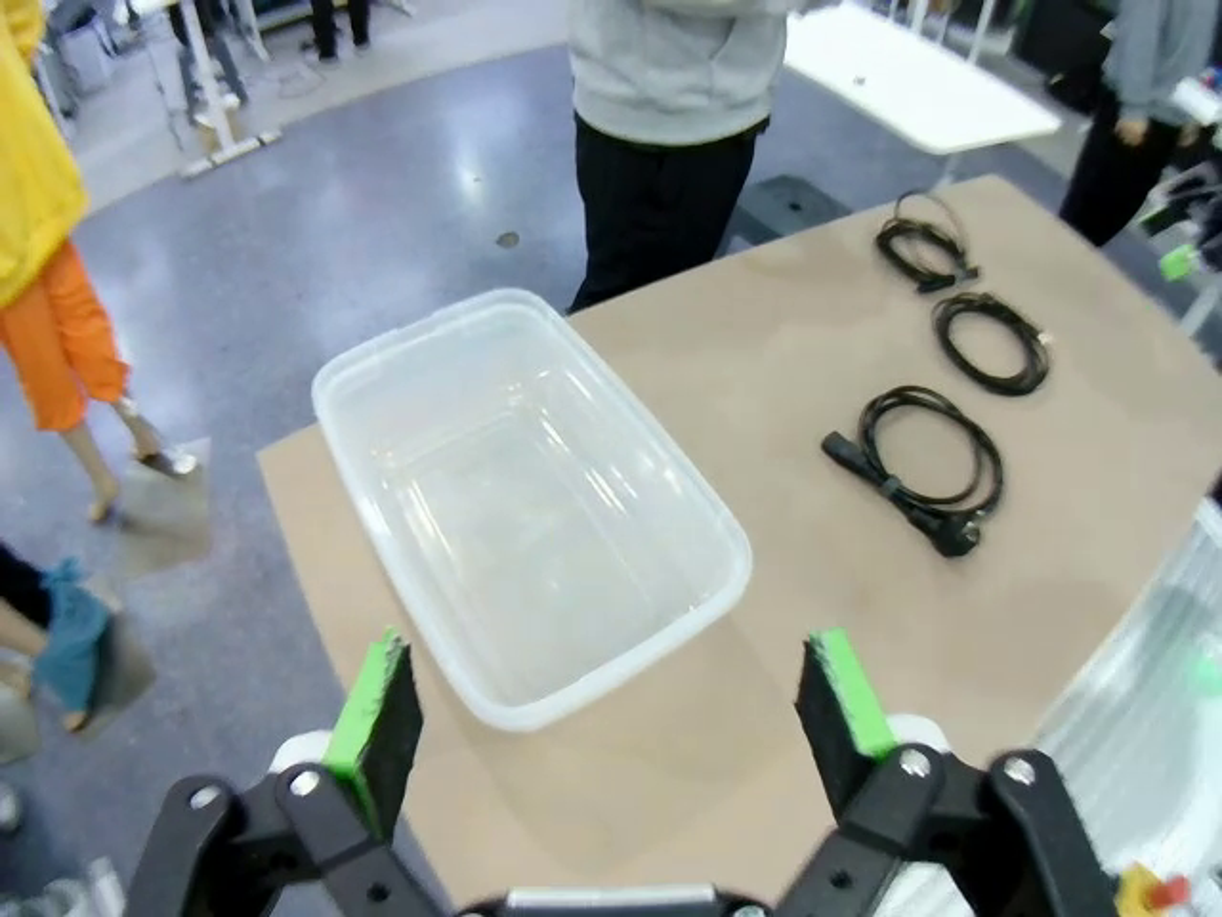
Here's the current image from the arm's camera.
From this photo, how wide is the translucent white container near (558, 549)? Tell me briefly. Something like 214 millimetres.
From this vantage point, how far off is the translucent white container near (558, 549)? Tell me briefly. 562 millimetres, roughly.
